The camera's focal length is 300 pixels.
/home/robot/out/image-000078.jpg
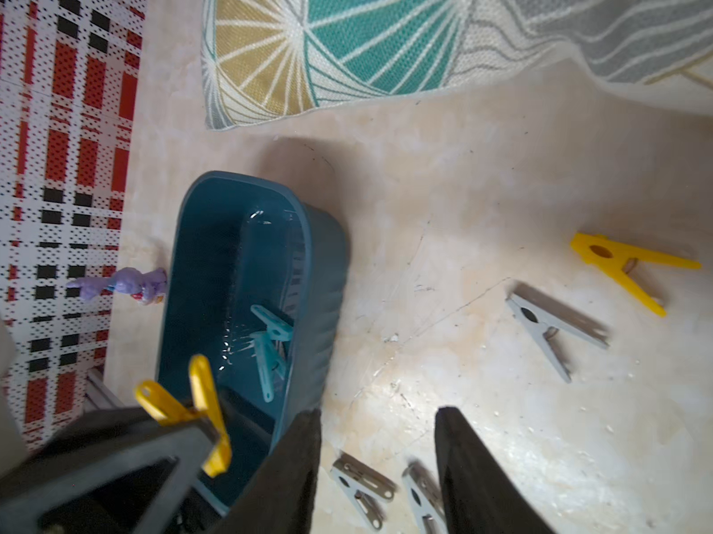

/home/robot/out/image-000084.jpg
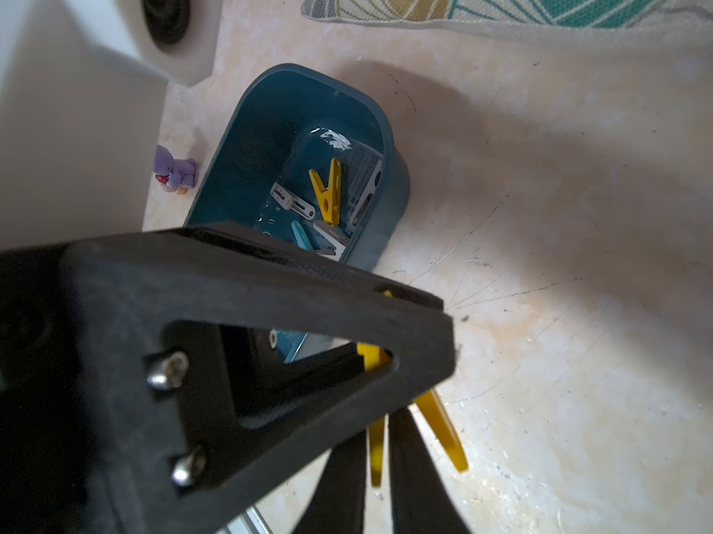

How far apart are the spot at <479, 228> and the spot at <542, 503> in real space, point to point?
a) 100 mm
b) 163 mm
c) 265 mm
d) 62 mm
b) 163 mm
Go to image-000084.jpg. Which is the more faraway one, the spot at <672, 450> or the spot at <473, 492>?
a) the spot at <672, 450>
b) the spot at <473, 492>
b) the spot at <473, 492>
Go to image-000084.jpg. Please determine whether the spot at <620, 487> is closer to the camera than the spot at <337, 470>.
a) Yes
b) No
b) No
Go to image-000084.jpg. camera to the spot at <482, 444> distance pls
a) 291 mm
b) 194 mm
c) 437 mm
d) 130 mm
b) 194 mm
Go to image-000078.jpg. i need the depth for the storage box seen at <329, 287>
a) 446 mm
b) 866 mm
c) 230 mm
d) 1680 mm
c) 230 mm
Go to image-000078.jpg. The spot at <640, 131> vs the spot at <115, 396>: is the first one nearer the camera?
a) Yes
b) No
a) Yes
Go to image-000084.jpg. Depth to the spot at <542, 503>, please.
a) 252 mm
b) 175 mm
b) 175 mm
